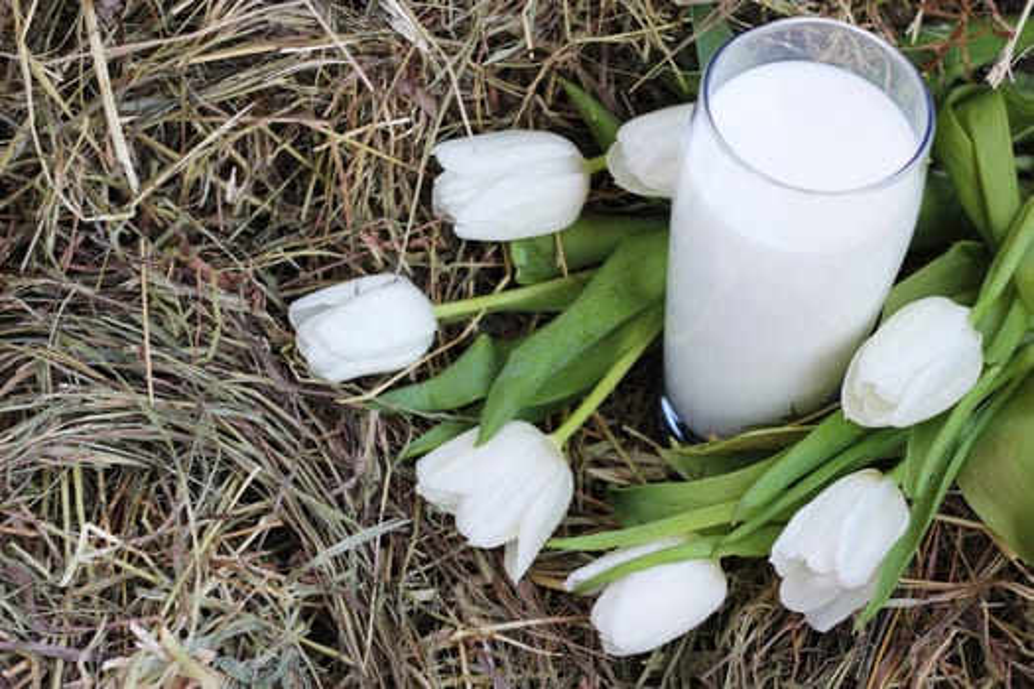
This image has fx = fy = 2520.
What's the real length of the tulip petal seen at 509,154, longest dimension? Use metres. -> ~0.050 metres
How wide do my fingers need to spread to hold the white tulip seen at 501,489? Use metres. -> ~0.044 metres
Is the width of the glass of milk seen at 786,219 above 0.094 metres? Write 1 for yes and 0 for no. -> 0
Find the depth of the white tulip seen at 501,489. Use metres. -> ~0.828 metres
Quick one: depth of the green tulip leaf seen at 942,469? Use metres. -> ~0.810 metres
